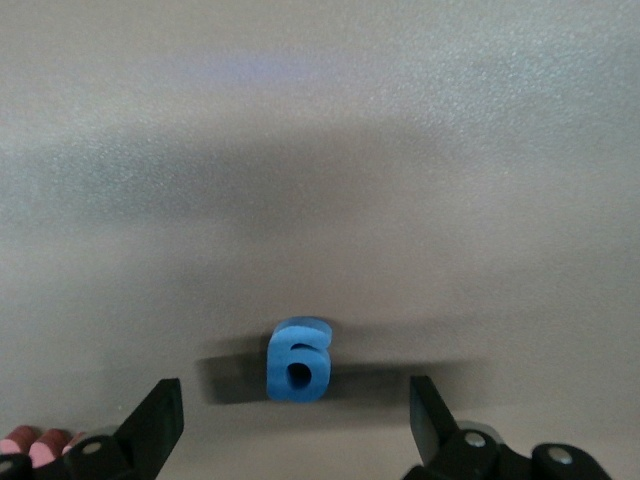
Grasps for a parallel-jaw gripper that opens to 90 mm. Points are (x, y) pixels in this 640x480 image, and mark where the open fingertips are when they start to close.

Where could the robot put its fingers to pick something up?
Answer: [[243, 350], [359, 359]]

